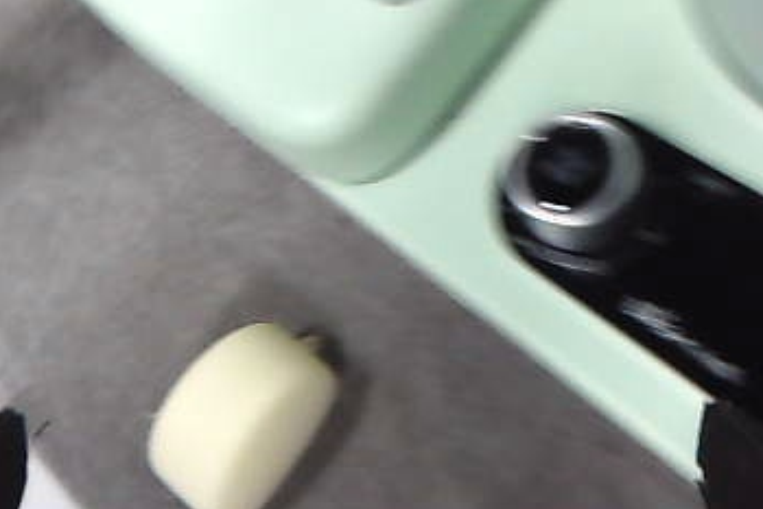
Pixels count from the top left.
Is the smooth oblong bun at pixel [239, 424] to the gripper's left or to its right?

left

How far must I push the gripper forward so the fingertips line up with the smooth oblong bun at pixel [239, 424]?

0.156 meters

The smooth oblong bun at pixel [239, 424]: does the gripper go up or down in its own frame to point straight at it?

down

